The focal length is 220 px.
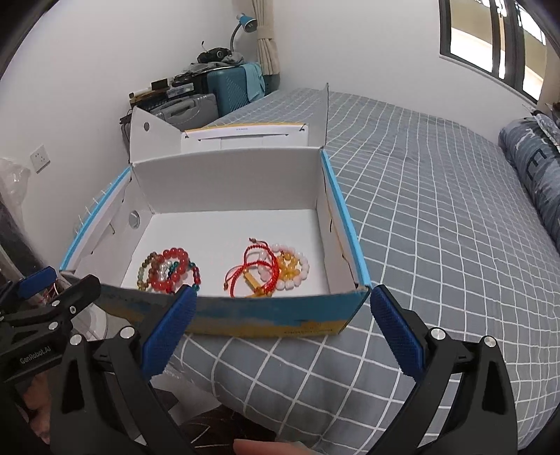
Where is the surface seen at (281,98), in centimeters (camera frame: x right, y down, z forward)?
(-2.2, -70.0, 102.0)

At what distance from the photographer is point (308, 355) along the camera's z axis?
0.673ft

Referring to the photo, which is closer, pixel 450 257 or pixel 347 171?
pixel 450 257

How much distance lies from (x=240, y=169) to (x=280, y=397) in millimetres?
312

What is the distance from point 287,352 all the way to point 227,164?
274 millimetres

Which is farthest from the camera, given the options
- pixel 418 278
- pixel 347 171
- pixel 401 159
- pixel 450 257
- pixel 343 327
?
pixel 401 159

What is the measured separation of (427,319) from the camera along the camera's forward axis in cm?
22.0

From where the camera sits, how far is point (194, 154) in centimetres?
29.9

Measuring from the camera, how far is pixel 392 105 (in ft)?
3.044

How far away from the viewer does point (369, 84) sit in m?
0.937

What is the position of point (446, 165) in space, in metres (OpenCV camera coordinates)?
(0.566, -0.222, 0.579)

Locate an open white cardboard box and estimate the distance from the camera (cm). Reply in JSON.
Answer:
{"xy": [228, 179], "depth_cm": 33.3}

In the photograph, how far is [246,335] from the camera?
0.219 meters

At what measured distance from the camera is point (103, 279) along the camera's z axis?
224mm

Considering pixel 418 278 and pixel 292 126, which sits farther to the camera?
pixel 292 126

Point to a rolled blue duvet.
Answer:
[536,165]

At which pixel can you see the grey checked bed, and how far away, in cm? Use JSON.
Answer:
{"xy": [438, 217], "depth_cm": 36.9}

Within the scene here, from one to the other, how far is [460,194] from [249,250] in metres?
0.570

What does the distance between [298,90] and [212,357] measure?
1324 mm

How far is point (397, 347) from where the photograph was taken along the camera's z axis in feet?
0.243
